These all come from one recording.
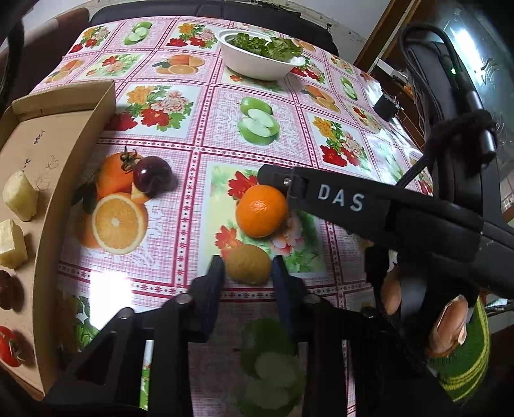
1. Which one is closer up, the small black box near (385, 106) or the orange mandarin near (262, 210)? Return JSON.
{"result": "orange mandarin"}
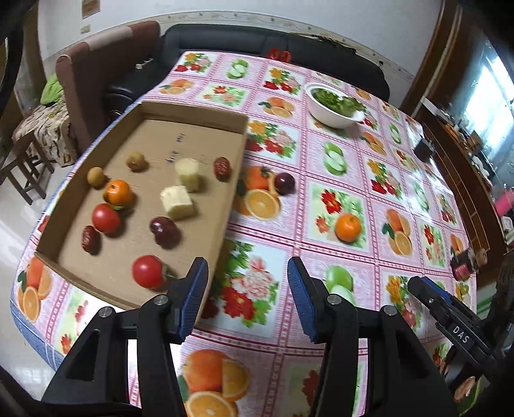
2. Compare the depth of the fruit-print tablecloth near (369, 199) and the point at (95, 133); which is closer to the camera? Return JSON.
{"result": "fruit-print tablecloth near (369, 199)"}
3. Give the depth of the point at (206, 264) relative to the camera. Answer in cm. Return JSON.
{"result_cm": 10.8}
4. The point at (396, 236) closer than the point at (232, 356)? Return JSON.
{"result": false}
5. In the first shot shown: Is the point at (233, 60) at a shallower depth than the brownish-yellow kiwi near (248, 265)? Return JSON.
{"result": false}
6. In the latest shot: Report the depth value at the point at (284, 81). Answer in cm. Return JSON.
{"result_cm": 43.1}
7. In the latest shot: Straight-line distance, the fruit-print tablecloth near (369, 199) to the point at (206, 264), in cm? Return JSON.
{"result_cm": 29.5}
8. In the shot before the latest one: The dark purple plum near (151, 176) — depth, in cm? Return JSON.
{"result_cm": 12.3}
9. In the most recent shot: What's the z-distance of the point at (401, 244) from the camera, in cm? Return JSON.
{"result_cm": 24.8}
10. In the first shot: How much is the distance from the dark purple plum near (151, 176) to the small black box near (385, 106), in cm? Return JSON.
{"result_cm": 51.8}
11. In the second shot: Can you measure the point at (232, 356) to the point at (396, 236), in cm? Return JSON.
{"result_cm": 29.5}
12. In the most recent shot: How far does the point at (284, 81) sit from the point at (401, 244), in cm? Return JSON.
{"result_cm": 45.9}
